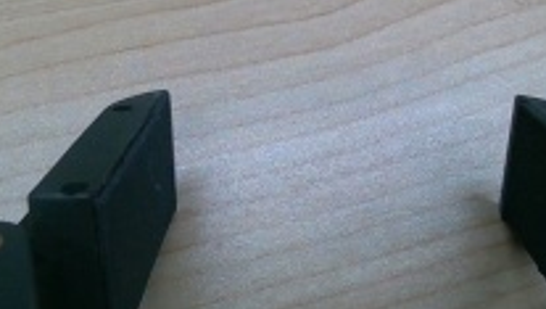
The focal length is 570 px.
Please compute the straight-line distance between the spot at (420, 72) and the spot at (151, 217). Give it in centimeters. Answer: approximately 6.7 centimeters
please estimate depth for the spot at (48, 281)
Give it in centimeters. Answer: approximately 6.9 centimeters
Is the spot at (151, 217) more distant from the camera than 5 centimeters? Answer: yes
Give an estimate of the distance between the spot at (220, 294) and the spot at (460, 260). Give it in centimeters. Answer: approximately 4.3 centimeters
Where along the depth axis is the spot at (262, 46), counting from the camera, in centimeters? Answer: approximately 12.4 centimeters
